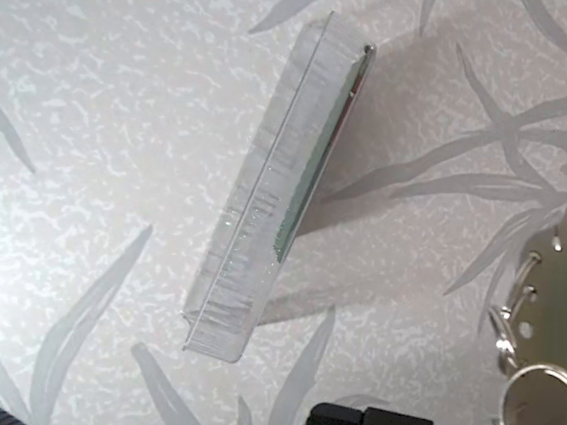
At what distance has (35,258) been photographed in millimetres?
736

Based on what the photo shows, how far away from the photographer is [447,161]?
0.719 meters

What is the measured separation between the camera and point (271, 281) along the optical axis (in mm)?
625

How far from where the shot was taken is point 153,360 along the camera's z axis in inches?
29.21

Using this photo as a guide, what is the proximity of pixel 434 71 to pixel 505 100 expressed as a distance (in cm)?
10.1

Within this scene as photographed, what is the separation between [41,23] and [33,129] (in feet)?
0.340

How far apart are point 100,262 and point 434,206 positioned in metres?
0.396

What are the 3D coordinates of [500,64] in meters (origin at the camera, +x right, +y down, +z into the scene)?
(0.280, -0.184, 0.709)

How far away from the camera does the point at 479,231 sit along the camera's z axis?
724 mm

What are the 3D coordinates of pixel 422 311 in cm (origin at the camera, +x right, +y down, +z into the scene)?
(18.5, 12.4, 73.2)

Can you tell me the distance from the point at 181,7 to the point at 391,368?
1.546 ft

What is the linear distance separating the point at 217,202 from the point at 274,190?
0.334ft

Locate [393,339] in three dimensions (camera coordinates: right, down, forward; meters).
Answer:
(0.146, 0.160, 0.736)

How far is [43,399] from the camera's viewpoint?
0.746 m

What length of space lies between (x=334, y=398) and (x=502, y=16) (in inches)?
20.44

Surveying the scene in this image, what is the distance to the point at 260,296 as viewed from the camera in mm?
625

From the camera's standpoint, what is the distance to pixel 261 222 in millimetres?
656

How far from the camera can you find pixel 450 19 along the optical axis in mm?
709
